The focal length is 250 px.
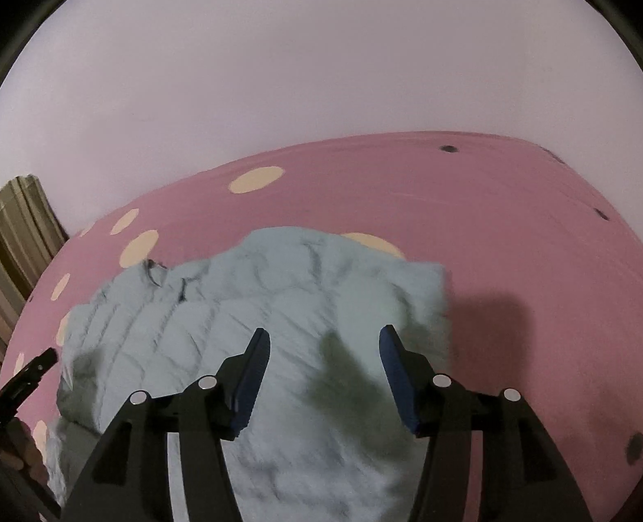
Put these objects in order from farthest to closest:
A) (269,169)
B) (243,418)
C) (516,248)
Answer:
(269,169)
(516,248)
(243,418)

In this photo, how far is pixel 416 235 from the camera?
10.59 inches

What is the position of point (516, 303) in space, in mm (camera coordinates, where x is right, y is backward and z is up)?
(183, -182, -38)

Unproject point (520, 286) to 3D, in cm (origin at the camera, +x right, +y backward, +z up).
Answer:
(19.9, -19.3, -2.4)

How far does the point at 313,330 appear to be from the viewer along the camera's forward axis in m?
0.188

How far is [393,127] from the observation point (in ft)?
1.727

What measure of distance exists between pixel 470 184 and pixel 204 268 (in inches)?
15.39

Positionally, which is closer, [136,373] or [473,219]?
[136,373]

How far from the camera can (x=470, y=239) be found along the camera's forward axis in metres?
0.250

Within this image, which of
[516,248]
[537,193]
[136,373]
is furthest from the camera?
[537,193]

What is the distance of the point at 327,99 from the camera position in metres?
0.493

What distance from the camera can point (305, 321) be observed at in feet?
0.643

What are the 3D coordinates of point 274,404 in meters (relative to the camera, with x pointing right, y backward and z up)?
(-0.033, -0.151, -0.099)

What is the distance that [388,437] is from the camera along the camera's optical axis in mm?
121

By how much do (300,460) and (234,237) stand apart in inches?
11.15

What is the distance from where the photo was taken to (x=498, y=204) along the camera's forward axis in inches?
11.29

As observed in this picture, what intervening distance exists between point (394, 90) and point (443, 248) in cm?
44.1

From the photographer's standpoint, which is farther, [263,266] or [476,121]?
[476,121]

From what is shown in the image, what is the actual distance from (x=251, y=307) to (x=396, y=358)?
0.156 m

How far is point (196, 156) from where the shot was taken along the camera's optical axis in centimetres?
58.5

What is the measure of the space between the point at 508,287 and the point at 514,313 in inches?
1.20

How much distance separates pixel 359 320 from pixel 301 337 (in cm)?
4.6
